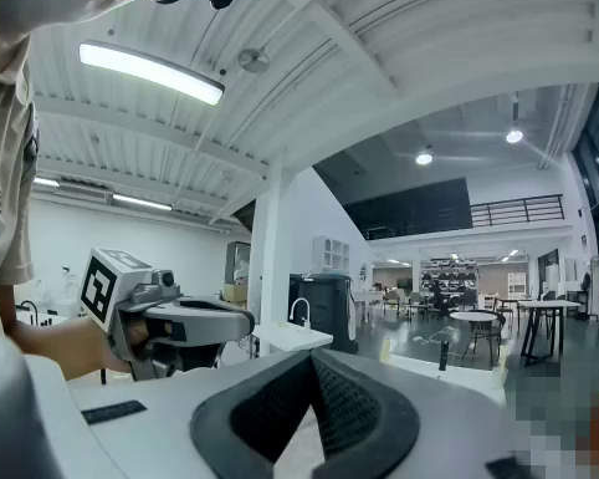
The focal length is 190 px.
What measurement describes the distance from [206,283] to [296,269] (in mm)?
2963

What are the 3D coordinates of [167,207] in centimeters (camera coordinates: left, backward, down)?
(276.2, -349.9, -71.3)

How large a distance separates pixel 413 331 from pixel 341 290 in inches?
102.08

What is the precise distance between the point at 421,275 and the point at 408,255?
0.932m

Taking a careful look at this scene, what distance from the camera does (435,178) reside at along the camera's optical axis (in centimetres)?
595.5

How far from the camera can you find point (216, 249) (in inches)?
202.90

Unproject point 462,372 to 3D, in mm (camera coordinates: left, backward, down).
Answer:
(-983, -720, 789)

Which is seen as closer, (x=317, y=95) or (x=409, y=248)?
(x=317, y=95)

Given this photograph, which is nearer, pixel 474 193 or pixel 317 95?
pixel 317 95

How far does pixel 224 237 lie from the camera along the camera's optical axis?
5.284 metres

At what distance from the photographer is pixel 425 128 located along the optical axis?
5.092 meters

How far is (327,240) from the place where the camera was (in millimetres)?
3893

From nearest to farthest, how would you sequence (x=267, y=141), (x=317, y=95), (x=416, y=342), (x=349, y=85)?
(x=349, y=85) < (x=317, y=95) < (x=267, y=141) < (x=416, y=342)

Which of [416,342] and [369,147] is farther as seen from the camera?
[369,147]

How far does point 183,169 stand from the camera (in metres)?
2.828

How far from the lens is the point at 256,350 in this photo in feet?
6.821

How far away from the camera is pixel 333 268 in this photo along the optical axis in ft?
12.931

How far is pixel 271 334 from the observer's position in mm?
1603

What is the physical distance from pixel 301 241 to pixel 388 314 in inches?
158.78

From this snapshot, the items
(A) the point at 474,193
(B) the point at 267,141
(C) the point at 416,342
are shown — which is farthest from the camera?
(A) the point at 474,193

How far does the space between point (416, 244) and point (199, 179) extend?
272.32 inches

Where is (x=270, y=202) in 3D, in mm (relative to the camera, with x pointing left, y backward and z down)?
(375, -2383, -480)

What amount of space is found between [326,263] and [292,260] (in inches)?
31.73
